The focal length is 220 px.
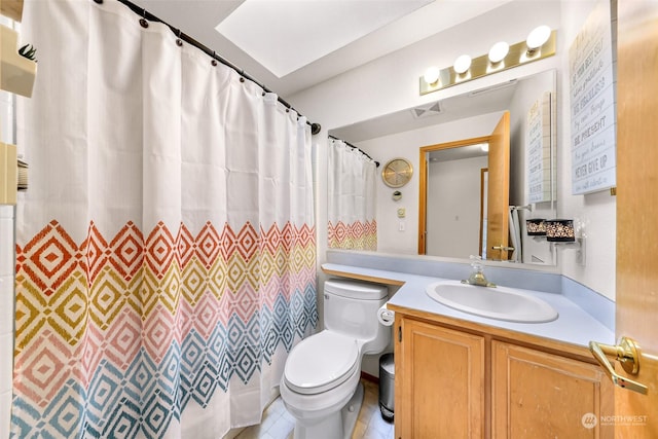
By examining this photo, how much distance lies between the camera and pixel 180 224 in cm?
92

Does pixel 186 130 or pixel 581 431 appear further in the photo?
pixel 186 130

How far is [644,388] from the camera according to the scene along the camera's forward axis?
0.35m

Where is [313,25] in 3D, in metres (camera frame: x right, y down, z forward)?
(-0.09, -1.15, 1.30)

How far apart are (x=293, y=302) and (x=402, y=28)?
6.15 ft

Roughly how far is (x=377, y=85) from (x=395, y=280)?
134 cm

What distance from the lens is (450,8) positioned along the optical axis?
120 centimetres

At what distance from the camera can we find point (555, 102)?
3.43 ft

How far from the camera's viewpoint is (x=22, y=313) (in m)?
0.61

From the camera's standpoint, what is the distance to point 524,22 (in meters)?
1.13

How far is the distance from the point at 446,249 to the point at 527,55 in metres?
1.09

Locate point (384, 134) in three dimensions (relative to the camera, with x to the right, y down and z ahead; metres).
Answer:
(0.40, -0.62, 1.59)

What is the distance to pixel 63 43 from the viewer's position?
666mm

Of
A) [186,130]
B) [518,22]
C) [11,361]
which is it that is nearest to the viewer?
[11,361]

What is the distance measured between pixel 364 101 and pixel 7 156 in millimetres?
1706

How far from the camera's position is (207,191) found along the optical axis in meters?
1.03

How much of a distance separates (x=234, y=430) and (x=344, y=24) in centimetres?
242

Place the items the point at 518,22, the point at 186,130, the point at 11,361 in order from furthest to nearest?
the point at 518,22 → the point at 186,130 → the point at 11,361

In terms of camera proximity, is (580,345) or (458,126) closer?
(580,345)

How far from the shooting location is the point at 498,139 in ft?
4.01

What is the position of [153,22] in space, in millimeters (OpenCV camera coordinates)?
(-680, -766, 851)

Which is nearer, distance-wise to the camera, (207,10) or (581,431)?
(581,431)

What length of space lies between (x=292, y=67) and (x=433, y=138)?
111 centimetres
